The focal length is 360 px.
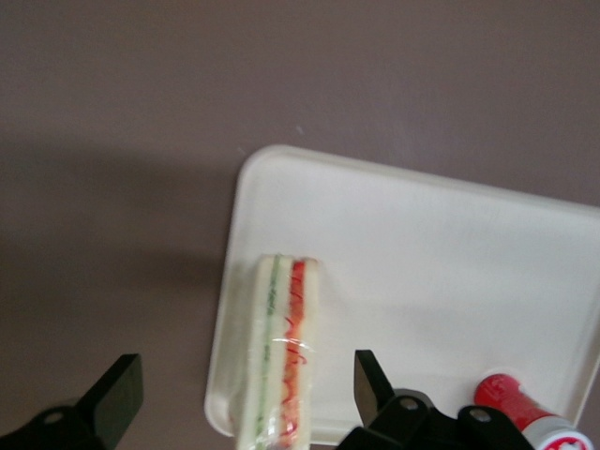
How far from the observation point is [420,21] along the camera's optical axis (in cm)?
29.2

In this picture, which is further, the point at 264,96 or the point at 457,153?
the point at 457,153

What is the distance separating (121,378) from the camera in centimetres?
12.2

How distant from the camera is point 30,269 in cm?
29.4

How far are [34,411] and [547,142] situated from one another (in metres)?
0.511

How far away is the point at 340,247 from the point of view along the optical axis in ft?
1.047

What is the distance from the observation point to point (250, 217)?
305 millimetres

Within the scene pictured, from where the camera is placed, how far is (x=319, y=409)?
34.7 cm

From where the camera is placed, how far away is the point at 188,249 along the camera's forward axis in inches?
12.03

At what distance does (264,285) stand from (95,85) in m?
0.200

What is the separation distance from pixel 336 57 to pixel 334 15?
0.031 m

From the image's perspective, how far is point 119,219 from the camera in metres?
0.295

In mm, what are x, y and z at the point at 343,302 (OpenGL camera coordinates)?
(37, -66, -329)

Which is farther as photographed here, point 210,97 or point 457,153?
point 457,153

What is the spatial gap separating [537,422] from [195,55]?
401 millimetres

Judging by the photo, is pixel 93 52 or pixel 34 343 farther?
pixel 34 343

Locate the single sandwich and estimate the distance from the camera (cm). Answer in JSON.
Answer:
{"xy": [280, 361], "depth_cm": 25.8}

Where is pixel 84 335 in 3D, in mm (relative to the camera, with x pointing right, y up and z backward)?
(-186, -90, -309)
